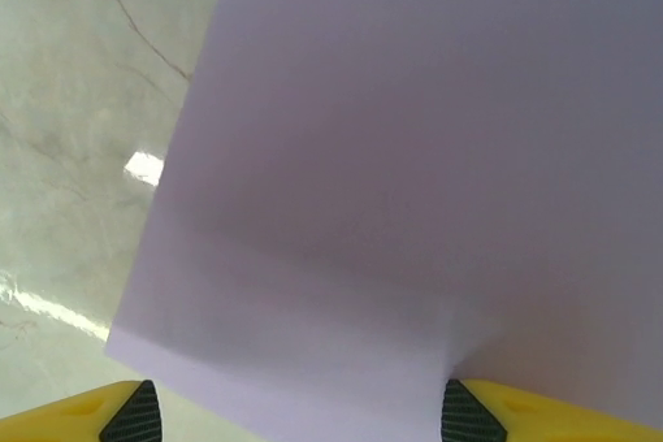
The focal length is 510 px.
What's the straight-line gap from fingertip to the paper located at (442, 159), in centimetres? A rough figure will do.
Estimated at 5 cm.
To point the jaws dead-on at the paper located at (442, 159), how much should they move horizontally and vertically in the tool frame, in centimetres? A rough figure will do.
Go 2 cm to the right and 5 cm up.
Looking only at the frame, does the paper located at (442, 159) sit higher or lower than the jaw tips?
The paper located at (442, 159) is higher in the frame.
